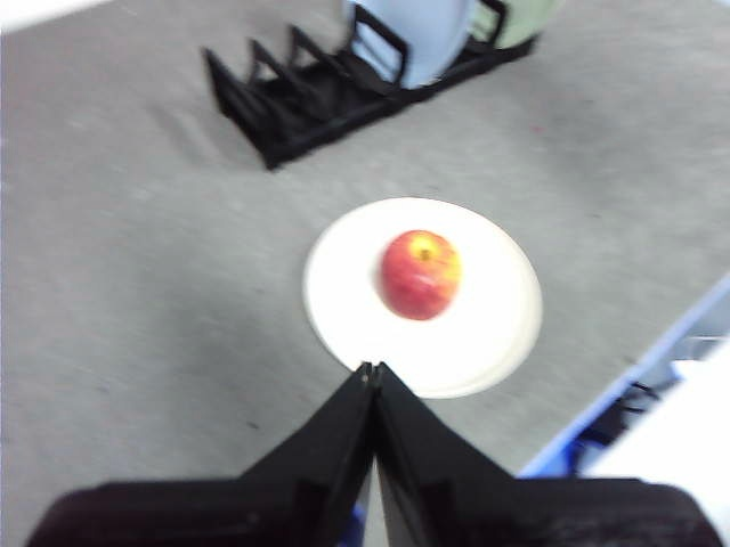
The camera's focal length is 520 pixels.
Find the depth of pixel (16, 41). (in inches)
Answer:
26.2 in
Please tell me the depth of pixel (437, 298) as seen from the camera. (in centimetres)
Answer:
43.4 cm
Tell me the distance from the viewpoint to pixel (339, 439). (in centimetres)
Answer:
9.1 cm
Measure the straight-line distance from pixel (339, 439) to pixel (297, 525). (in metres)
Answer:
0.035 m
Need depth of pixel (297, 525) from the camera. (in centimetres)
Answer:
5.5 cm
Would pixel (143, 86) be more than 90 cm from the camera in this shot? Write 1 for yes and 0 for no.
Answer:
0
